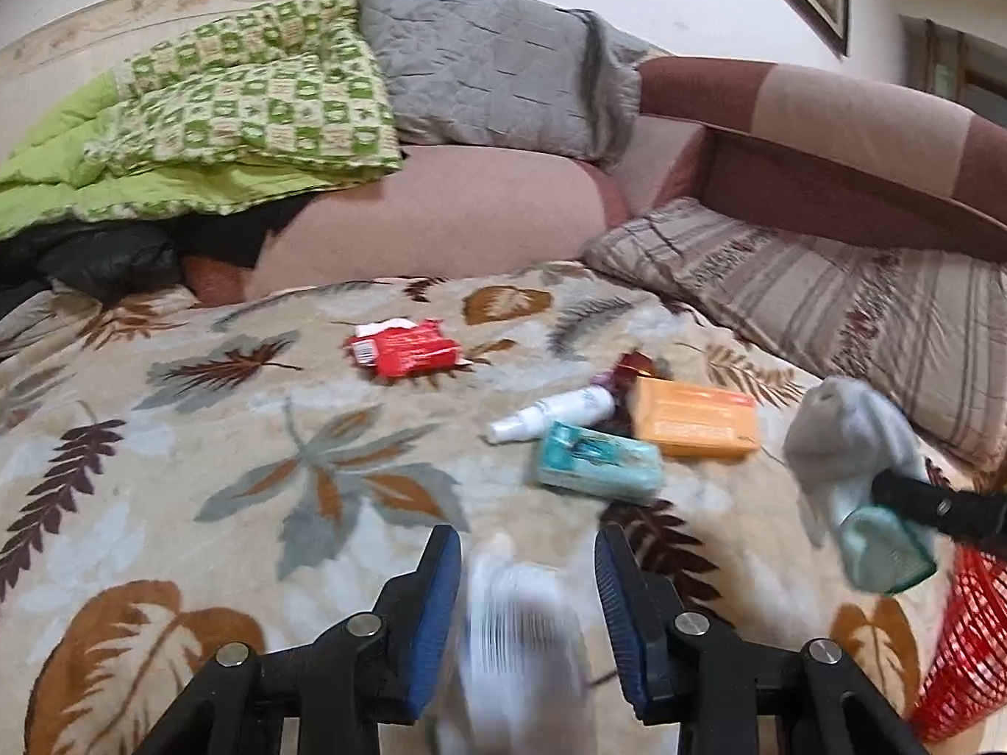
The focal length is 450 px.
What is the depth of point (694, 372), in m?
0.452
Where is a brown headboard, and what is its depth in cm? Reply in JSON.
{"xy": [863, 123], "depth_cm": 48.5}
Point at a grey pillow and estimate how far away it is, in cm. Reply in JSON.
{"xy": [502, 69], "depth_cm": 64.8}
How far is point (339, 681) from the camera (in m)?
0.062
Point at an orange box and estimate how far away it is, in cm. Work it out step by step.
Position in the image: (699, 417)
Edges: (686, 459), (699, 385)
Size in the image = sqrt((699 - 686)^2 + (459 - 385)^2) = 75 px
True size: about 5.6 cm
Distance from the camera = focal length * true size / size in the image = 450 * 5.6 / 75 = 33.6 cm
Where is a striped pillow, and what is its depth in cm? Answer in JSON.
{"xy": [827, 300], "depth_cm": 54.9}
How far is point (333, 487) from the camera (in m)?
0.242
